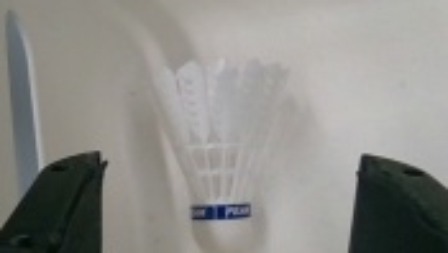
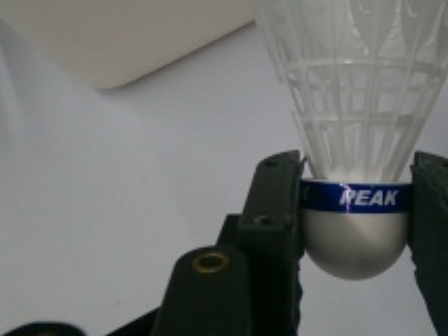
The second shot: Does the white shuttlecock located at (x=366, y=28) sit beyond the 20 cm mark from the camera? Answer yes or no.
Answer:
no
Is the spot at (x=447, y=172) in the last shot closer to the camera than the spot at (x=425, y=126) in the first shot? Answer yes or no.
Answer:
yes
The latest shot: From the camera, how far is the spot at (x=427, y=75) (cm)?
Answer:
7.8 cm
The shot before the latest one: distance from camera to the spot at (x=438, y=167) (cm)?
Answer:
26.0 cm
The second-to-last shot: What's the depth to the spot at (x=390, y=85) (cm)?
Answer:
27.7 cm
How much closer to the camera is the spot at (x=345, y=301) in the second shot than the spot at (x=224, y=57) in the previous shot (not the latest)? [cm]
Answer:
5.2 cm
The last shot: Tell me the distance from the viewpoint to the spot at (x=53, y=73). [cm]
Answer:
34.4 cm
